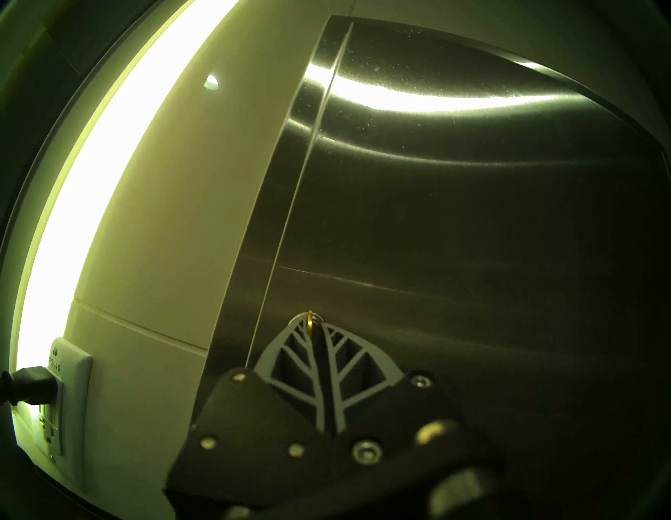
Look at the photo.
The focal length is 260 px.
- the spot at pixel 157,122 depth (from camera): 7 inches
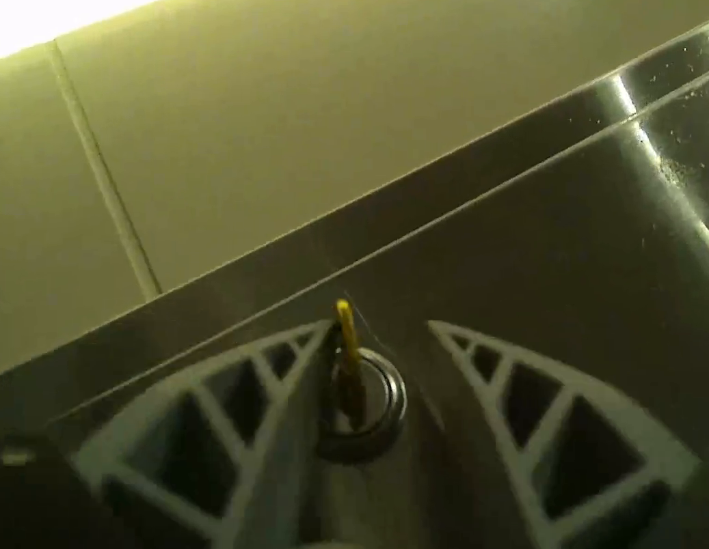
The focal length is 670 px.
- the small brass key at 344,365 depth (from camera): 5 inches
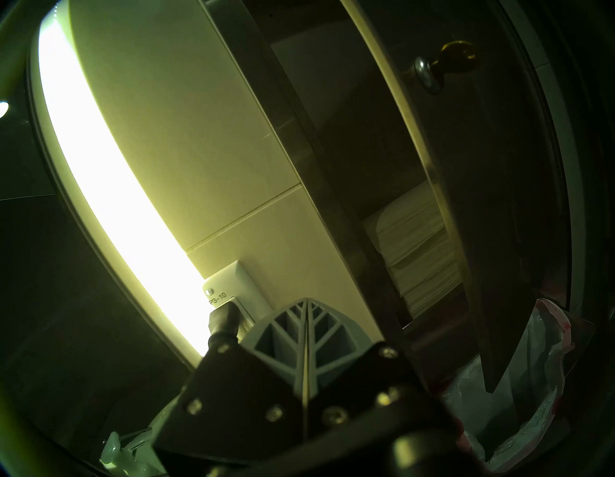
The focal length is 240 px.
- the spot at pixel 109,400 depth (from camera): 28 inches
